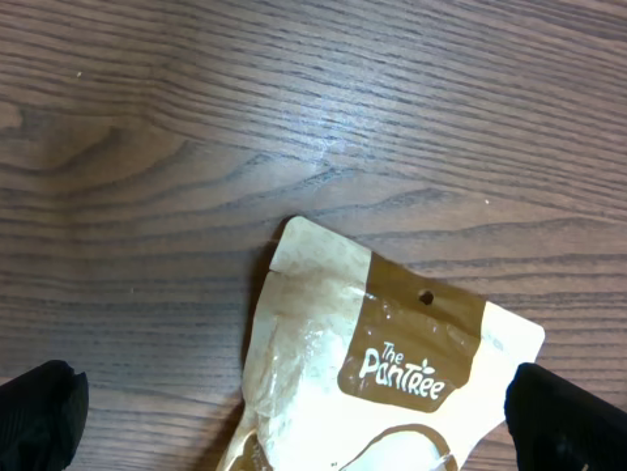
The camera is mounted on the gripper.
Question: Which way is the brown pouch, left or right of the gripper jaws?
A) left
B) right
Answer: B)

